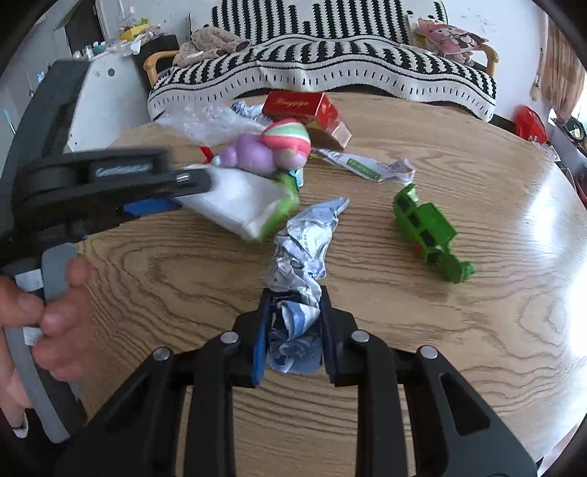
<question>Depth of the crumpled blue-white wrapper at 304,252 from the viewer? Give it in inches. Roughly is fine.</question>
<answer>5 in</answer>
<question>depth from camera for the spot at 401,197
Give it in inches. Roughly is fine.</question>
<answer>6 in</answer>
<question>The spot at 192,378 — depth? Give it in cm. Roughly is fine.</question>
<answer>6 cm</answer>
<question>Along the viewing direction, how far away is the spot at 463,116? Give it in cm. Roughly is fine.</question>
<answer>29 cm</answer>
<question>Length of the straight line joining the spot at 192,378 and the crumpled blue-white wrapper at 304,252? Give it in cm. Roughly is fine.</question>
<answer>9 cm</answer>
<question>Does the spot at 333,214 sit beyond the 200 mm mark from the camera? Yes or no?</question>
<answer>no</answer>
